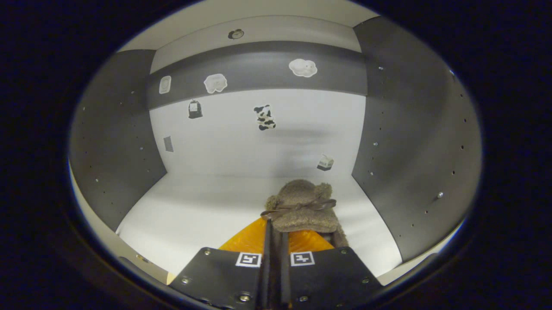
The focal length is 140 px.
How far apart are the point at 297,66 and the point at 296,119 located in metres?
0.11

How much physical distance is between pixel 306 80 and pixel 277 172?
0.684 ft

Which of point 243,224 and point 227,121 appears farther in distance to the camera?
point 227,121

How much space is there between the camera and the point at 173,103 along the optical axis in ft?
0.69

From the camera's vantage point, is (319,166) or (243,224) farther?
(319,166)

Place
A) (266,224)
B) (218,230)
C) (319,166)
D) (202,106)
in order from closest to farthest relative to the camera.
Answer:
1. (266,224)
2. (218,230)
3. (202,106)
4. (319,166)

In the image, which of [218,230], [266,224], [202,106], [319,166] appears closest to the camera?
[266,224]

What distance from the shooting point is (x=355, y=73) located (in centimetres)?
18.0

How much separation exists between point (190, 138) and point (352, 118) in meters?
0.33

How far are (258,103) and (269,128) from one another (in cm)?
5.5

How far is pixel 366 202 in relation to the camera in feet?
0.68

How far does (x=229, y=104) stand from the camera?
0.22 m

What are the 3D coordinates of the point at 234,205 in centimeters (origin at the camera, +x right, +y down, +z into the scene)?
(-7.2, 9.3, 22.1)

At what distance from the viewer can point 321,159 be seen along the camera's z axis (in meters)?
0.27

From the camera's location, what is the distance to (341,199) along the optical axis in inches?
8.99

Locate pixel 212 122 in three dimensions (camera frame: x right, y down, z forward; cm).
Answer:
(-11.9, -7.5, 23.6)

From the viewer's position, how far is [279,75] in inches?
7.62

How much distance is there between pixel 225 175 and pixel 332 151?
23.6 cm

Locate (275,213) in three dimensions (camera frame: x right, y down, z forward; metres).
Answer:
(0.000, 0.060, 0.124)

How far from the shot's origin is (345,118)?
0.23 m

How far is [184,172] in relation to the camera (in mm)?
296

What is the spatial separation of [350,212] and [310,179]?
0.384 ft
